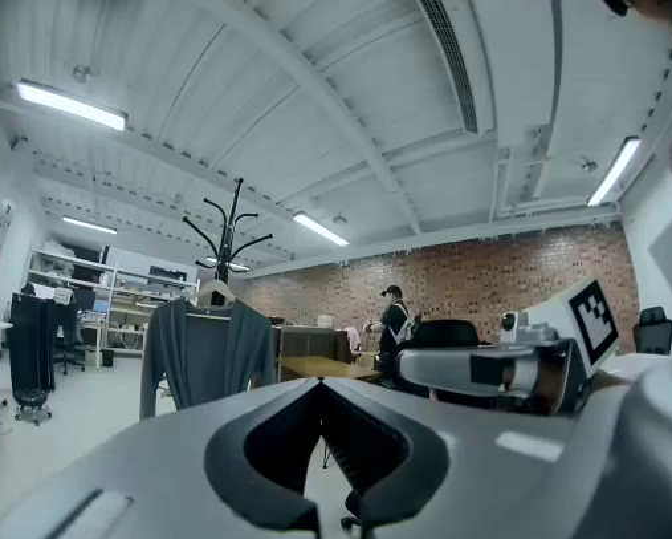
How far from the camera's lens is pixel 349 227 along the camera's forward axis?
12.123 feet

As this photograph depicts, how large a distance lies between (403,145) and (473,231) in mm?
1837

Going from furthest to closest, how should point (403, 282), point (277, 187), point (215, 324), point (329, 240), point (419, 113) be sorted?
point (329, 240), point (403, 282), point (277, 187), point (419, 113), point (215, 324)

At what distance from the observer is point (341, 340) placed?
263.8 cm

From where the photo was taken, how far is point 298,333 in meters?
2.42

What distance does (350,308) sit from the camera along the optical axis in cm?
372.2

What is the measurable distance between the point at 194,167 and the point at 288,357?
2556 mm

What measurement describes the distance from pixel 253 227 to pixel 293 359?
8.735ft

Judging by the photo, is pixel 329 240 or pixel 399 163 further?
pixel 329 240

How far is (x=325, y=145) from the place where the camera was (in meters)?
1.91

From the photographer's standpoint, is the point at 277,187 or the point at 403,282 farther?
the point at 403,282

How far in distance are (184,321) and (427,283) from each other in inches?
125.09

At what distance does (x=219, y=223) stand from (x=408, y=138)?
3443 mm

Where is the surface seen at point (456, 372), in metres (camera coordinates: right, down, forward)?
(0.083, 0.069, 0.117)

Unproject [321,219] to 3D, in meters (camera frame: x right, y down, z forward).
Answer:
(-0.248, -0.865, 3.428)

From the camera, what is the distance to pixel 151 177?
2020 mm

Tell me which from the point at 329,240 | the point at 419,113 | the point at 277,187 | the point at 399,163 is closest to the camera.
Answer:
the point at 419,113

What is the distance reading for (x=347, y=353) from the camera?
262.3 centimetres

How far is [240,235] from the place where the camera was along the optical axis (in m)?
3.96

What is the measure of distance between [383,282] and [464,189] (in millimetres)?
1923

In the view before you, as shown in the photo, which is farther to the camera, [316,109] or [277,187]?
[277,187]

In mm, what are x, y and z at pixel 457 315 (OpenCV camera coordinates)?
(1808, 651, 2690)

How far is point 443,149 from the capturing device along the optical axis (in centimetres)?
186.1
